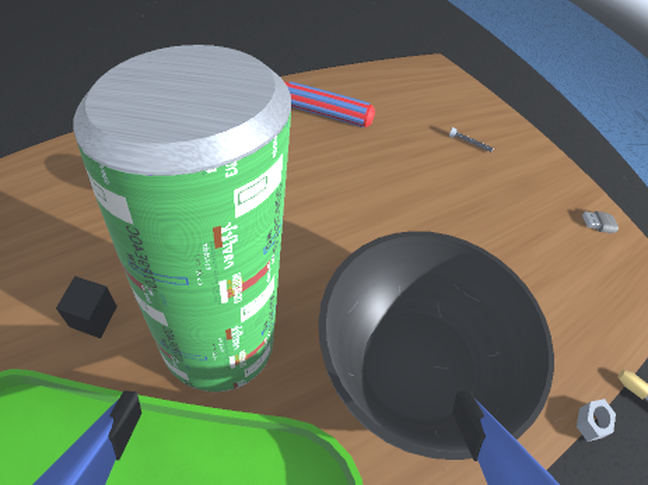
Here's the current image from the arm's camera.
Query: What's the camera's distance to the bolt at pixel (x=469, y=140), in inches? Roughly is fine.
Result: 13in
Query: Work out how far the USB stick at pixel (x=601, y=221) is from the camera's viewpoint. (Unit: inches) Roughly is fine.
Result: 11in
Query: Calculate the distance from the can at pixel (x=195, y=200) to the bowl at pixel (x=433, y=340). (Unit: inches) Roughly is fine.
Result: 6in
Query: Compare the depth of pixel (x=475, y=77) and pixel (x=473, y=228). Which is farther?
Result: pixel (x=475, y=77)
